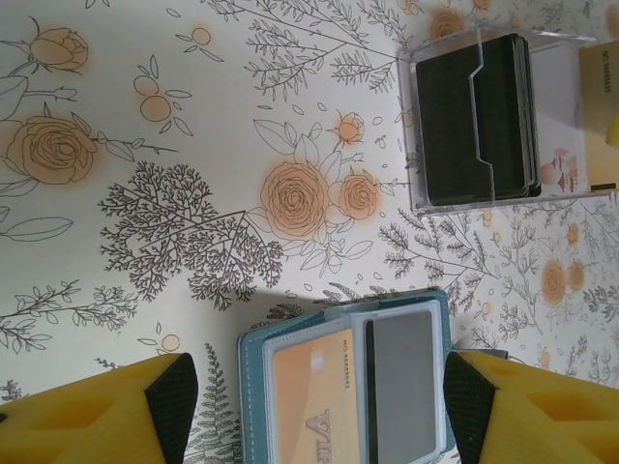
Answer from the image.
> Question for the scene: gripper goes 100 millimetres ahead in its facing direction — is the tan card at pixel column 314, row 371 still beyond it?
no
> How far left/right must the TCP travel to sit in line with the tan card at pixel column 314, row 371?
Best guess: 1 millimetre left.
> In the end effector frame, what up/down move lines me up with the tan card at pixel column 314, row 371?
I'd say 58 millimetres down.
